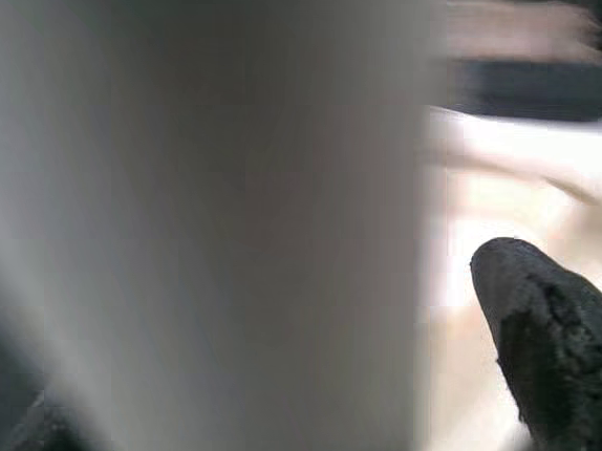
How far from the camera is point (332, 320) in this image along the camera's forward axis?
0.203 ft

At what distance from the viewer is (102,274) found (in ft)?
0.20

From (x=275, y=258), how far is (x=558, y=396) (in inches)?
1.81

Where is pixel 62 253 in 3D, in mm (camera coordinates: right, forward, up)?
(-36, 65, -4)

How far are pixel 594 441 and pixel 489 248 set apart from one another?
0.05 meters

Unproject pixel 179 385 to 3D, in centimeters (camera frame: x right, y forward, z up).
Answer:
(-1.8, 6.3, -2.3)

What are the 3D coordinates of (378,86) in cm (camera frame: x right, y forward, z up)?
(1.2, 6.3, 2.1)

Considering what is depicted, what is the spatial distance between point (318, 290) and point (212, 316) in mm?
15

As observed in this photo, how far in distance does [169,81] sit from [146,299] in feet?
0.10

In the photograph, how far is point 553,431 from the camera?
6.2 centimetres

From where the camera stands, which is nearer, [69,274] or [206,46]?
[206,46]

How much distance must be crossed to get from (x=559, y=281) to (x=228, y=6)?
66 mm

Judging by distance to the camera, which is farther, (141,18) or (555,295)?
(555,295)

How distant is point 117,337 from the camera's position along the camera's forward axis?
2.53 inches

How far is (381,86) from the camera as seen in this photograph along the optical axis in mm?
64

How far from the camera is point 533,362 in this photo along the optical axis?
6.6 cm

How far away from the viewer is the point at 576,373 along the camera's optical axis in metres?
0.06

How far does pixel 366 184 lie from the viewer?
63 millimetres

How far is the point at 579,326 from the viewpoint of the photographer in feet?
0.20
